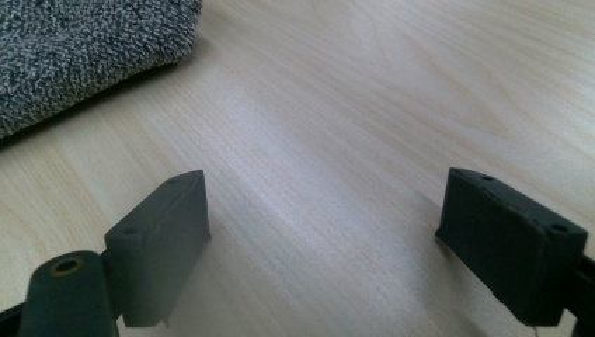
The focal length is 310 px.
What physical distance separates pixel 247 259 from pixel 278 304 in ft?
0.056

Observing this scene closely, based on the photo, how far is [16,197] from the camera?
0.367 feet

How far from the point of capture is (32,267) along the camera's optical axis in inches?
3.93

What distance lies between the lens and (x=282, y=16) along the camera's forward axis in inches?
6.25

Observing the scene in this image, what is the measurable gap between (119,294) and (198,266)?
0.125 ft

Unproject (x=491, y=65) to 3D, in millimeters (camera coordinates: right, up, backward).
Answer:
(90, 48, -139)

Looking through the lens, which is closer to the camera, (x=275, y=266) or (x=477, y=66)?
(x=275, y=266)

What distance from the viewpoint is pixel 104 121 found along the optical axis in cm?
12.8

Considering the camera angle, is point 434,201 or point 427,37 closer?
point 434,201

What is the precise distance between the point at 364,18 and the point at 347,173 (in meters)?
0.091

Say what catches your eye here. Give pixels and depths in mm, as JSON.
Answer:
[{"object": "grey cloth", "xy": [77, 48], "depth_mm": 114}]

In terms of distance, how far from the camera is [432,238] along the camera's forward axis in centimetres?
10.2

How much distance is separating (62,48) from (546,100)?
19.5 centimetres

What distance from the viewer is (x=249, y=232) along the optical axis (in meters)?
0.104

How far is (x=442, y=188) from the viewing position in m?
0.110

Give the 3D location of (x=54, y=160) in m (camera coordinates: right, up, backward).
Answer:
(-0.096, 0.003, -0.119)

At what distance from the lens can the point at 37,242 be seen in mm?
104
